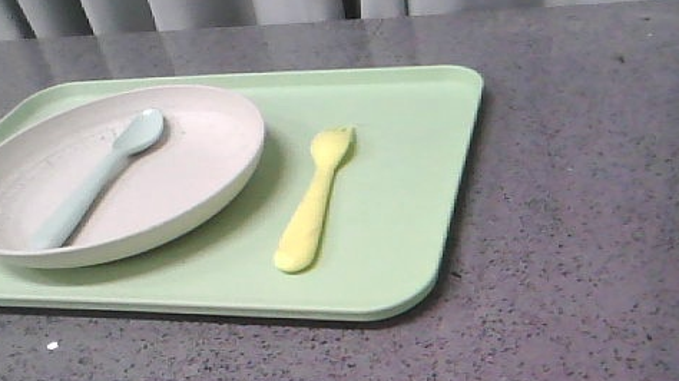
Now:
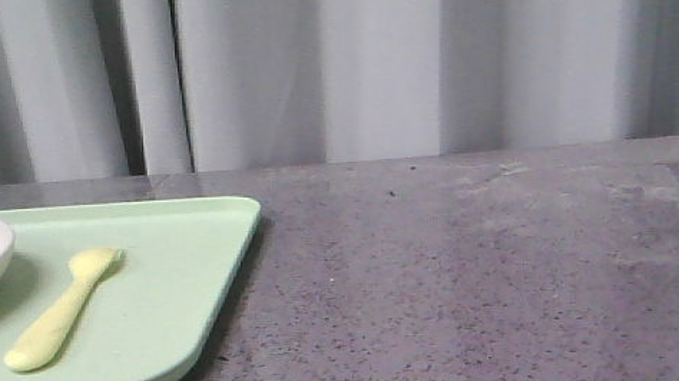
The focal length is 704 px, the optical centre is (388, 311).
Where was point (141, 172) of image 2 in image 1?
[356, 14]
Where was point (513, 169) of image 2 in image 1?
out of view
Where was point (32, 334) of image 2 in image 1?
[291, 232]
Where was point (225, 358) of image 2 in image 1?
[458, 275]
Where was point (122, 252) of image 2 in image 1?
[354, 133]
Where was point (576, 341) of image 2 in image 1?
out of view
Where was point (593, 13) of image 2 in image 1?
out of view
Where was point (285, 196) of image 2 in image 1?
[505, 58]
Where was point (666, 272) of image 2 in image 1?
out of view
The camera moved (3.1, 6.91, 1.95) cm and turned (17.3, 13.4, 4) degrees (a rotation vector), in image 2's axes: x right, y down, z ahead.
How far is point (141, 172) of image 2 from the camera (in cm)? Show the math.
In image 1: (356, 14)
Lens distortion: small
Without the rotation = (356, 14) rotated by (-17.3, -13.4, -4) degrees = (181, 245)
Shift in y = 245 - 172 = 73 px
Pixels from centre = 245 - 311 = -66 px
Depth = (focal length * move down - pixels from centre * move ahead) / shift = (704 * 6.91 - (-66) * 1.95) / 73 = (4864.64 - (-128.7)) / 73 = 4993.34 / 73 = 68.4 cm
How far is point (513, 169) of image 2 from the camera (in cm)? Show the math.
In image 1: out of view, so can't triangulate
Estimated depth ~ 59.2 cm
